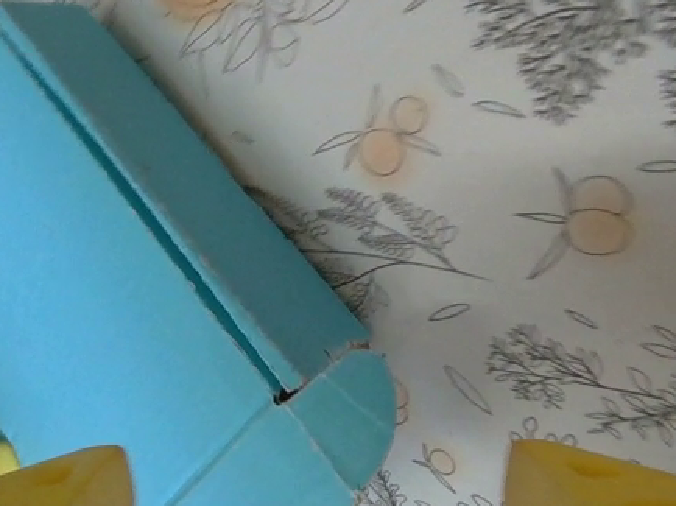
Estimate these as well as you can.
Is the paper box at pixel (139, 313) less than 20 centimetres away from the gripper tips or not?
Yes.

